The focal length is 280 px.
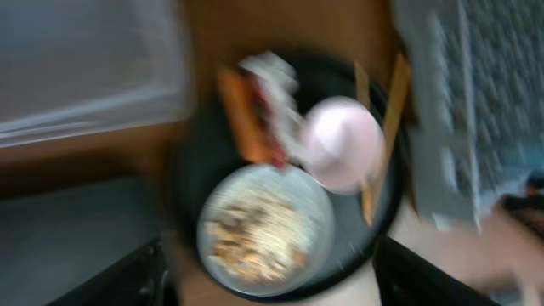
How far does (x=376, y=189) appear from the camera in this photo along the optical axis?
0.449 meters

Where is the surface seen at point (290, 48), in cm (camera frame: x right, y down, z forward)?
(2.4, -14.7, 38.3)

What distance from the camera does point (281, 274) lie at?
40.2 centimetres

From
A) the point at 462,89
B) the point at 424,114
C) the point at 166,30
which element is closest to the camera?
the point at 166,30

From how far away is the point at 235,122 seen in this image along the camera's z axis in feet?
1.138

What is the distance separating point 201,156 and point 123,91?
0.118 meters

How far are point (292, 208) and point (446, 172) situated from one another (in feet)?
0.789

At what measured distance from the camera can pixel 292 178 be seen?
1.264 feet

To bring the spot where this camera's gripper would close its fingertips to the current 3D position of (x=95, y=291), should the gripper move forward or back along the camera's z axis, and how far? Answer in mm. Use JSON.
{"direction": "back", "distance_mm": 35}

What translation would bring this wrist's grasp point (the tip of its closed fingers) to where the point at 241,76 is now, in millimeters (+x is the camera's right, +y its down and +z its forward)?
(-37, -128, 244)

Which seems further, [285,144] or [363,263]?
[363,263]

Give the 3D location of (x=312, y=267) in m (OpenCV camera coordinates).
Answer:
(0.061, 0.175, 0.424)

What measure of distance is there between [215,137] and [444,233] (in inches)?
17.98

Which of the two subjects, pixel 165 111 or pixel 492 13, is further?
pixel 492 13

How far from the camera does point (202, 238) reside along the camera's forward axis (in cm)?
35.9

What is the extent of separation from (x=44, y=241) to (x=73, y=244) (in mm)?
29

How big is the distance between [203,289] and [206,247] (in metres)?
0.071

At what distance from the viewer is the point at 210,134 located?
1.178 feet

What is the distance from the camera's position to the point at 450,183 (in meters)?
0.411

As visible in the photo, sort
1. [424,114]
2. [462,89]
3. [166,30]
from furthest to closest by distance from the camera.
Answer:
1. [424,114]
2. [462,89]
3. [166,30]

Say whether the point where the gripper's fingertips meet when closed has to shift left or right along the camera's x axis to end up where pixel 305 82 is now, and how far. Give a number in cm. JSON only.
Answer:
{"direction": "right", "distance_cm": 4.7}

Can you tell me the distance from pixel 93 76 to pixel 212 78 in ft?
0.441

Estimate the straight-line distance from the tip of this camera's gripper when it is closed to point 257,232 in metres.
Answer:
0.287

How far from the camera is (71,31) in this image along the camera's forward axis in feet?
0.984

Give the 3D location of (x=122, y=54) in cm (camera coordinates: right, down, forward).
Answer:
(-17.4, -11.5, 31.8)

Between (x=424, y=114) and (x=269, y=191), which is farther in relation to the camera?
(x=424, y=114)

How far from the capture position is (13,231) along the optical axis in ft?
1.004
